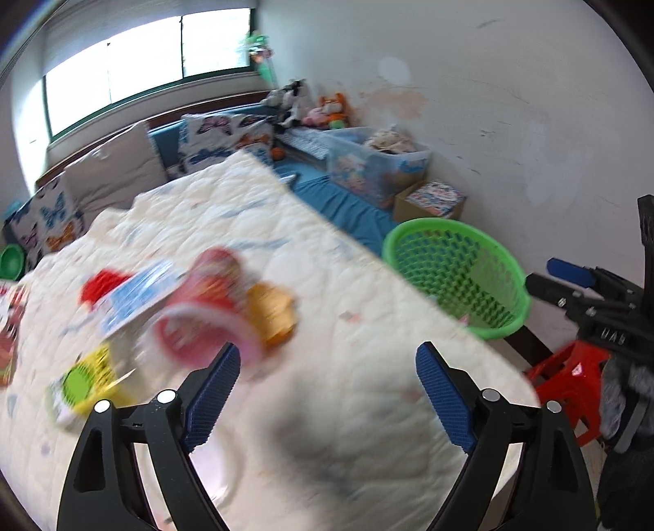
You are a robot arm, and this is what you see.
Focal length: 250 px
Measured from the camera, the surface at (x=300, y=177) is 1187 millimetres away.
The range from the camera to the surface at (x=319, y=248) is 319 millimetres.
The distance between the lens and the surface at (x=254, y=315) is 223 millimetres.
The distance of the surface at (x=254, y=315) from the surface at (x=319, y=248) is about 134 millimetres.
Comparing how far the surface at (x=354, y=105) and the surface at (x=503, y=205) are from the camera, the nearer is the surface at (x=503, y=205).
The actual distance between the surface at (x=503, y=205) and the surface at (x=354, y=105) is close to 925 millimetres.
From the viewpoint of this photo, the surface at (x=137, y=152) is 965 millimetres away.
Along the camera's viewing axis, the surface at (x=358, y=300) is 262 millimetres out.
